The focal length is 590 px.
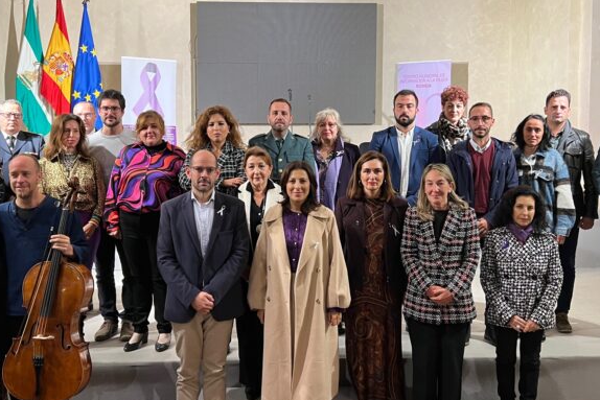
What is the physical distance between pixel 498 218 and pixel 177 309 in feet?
5.38

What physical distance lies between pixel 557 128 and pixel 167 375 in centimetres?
276

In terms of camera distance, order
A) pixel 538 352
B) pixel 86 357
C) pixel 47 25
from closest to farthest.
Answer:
pixel 86 357 < pixel 538 352 < pixel 47 25

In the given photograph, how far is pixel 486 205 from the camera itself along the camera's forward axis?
11.3 feet

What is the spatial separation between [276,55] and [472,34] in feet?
8.25

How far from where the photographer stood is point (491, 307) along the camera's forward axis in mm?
2930

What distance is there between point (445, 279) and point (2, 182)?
2706 millimetres

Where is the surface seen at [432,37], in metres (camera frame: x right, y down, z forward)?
(1.68, -2.07, 7.45)

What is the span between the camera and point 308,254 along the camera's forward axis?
2.79 meters

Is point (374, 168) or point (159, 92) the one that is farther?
point (159, 92)

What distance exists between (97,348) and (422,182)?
2.06m

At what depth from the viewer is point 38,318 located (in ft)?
7.81

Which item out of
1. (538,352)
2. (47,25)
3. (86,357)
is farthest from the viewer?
(47,25)

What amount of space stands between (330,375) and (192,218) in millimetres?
995

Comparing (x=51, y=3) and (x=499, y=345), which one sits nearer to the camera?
(x=499, y=345)

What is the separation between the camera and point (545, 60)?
6.56m

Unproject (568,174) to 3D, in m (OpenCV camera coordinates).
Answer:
(1.58, -0.15, 3.50)

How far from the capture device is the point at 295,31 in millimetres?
7317

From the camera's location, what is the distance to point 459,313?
2821 mm

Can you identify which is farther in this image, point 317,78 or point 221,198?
point 317,78

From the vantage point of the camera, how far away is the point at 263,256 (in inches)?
112

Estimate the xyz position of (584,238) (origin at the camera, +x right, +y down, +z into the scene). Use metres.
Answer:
(2.76, 0.37, 5.76)

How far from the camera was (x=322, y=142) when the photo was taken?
360cm
